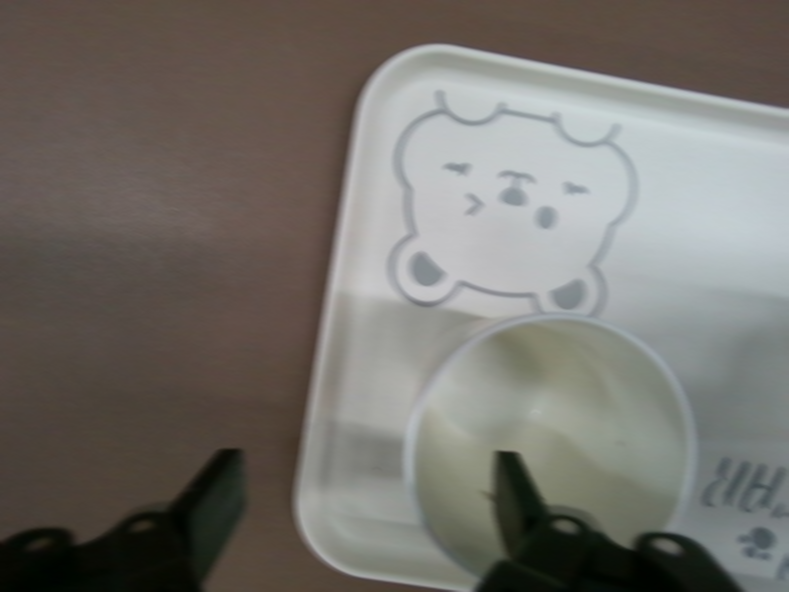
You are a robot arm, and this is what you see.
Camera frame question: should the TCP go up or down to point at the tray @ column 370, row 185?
up
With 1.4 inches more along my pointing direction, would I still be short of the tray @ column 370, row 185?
Yes
